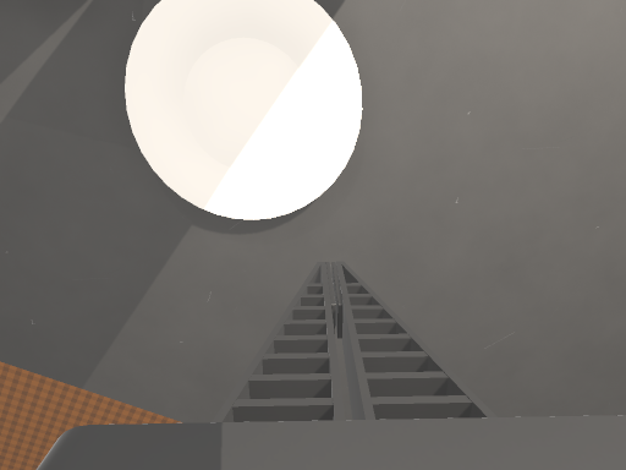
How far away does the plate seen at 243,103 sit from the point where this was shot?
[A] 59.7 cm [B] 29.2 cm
[B] 29.2 cm
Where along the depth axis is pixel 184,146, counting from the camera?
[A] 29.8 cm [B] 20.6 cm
[A] 29.8 cm
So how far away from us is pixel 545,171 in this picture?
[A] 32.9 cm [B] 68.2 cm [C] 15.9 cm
[A] 32.9 cm
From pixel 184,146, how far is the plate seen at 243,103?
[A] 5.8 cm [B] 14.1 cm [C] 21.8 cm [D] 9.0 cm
[A] 5.8 cm
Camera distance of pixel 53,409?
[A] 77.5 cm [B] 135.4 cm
[B] 135.4 cm
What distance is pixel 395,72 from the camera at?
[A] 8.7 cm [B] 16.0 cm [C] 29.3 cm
[C] 29.3 cm
